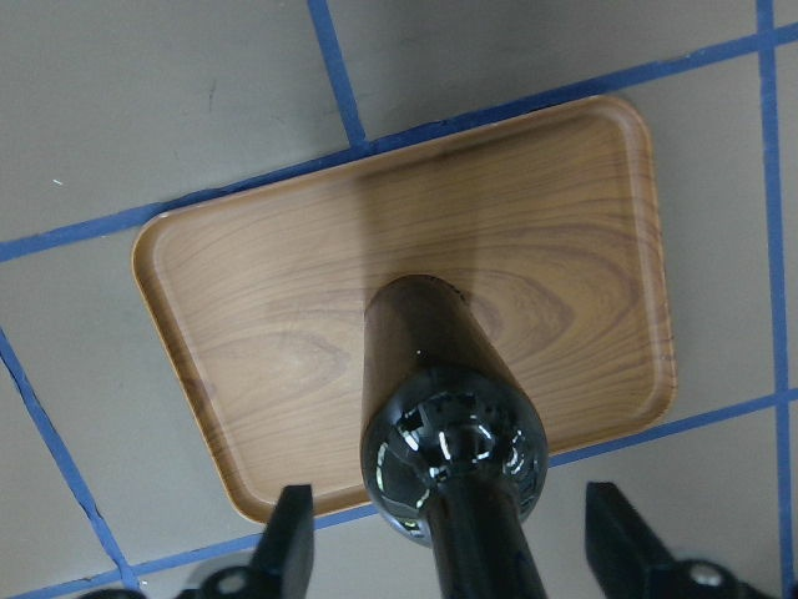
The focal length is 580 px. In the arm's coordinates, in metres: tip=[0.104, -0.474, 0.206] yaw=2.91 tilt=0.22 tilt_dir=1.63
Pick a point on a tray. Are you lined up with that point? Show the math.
Tray: pixel (530, 211)
Going straight down, the gripper lands at: (434, 450)
Offset right in the image: about 0.079 m
Offset up in the image: about 0.047 m
Image right, in the arm's axes = (cos(yaw), sin(yaw)) = (cos(2.91), sin(2.91)) = (-0.973, 0.230)
Image up, in the arm's axes = (-sin(yaw), cos(yaw)) = (-0.230, -0.973)
Move = offset right * image right + offset up * image up = 0.079 * (-0.973, 0.230) + 0.047 * (-0.230, -0.973) = (-0.088, -0.028) m
Target = tip + move = (0.104, -0.474) + (-0.088, -0.028) = (0.016, -0.502) m
Length of the move = sqrt((-0.088)^2 + (-0.028)^2) = 0.092 m
Lined up (within 0.02 m)? 0.092 >= 0.02, so no
